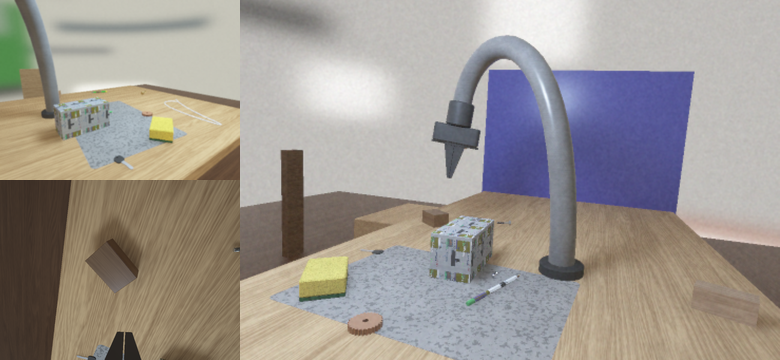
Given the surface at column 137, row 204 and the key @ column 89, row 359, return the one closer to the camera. The surface at column 137, row 204.
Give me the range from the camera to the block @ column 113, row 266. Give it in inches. About 8.1 inches.
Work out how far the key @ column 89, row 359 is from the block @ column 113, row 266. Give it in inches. About 10.8 inches.
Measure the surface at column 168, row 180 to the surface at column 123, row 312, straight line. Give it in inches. About 9.3 inches.
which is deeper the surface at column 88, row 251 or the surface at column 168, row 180 The surface at column 88, row 251.
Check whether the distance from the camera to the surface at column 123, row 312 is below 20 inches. Yep.
